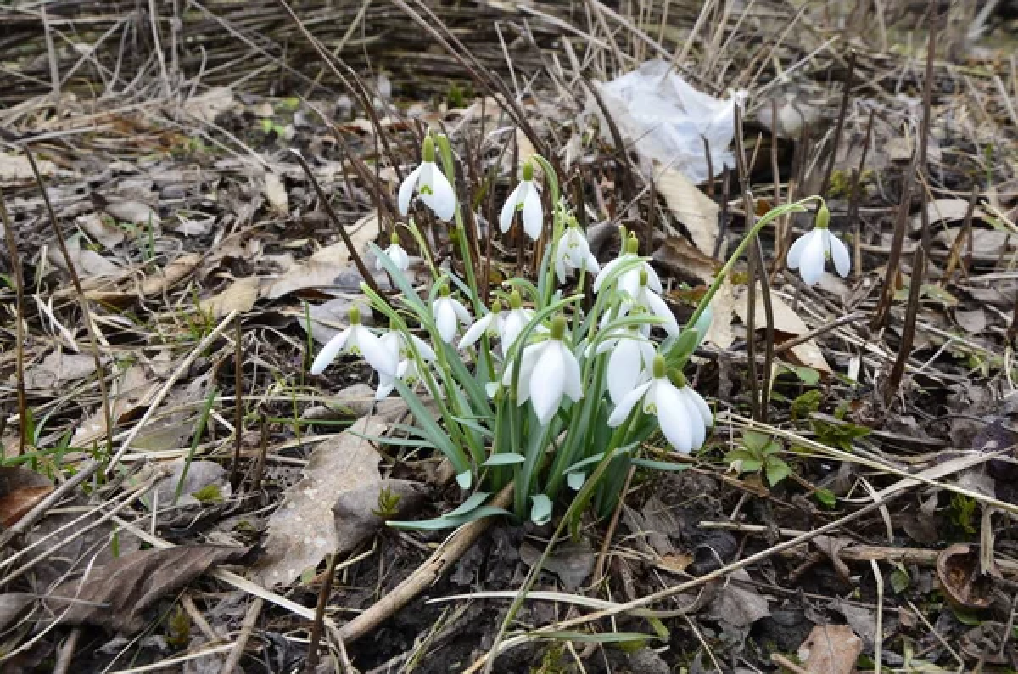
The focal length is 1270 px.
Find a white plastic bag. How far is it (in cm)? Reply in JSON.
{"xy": [671, 119], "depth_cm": 61.4}
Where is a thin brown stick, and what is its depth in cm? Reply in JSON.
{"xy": [82, 306], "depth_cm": 39.3}
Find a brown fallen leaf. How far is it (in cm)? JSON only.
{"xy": [134, 586], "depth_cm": 34.0}
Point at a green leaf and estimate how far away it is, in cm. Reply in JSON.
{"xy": [450, 520], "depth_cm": 34.5}
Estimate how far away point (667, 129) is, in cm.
61.0
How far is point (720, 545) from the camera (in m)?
0.37
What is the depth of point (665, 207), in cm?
56.5
